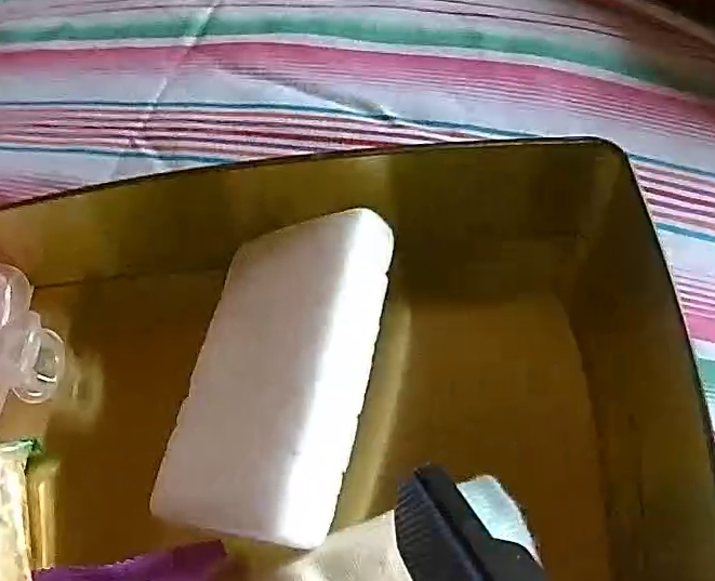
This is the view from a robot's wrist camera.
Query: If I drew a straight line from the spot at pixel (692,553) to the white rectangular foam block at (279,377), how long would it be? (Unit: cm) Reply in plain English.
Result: Roughly 11.8 cm.
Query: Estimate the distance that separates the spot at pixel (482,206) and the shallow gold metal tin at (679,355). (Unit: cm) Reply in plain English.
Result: About 8.0 cm.
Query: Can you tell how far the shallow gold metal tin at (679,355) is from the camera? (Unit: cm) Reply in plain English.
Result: That's 15.4 cm.
